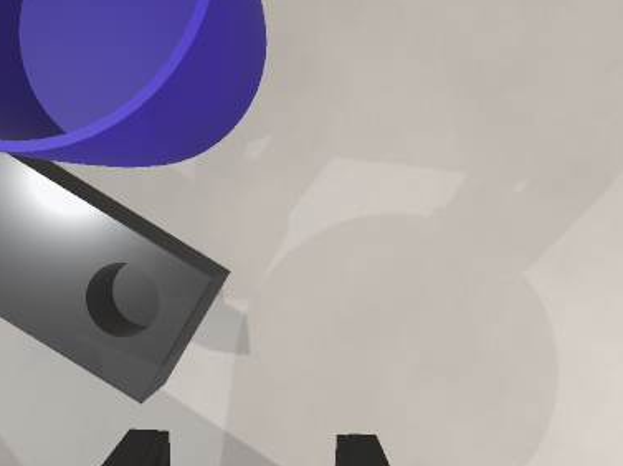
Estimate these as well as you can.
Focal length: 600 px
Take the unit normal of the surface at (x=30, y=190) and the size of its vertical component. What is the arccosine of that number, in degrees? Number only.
0

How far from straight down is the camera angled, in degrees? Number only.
5

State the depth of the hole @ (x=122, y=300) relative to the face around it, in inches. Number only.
0.7

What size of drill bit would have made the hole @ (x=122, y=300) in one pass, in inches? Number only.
0.8

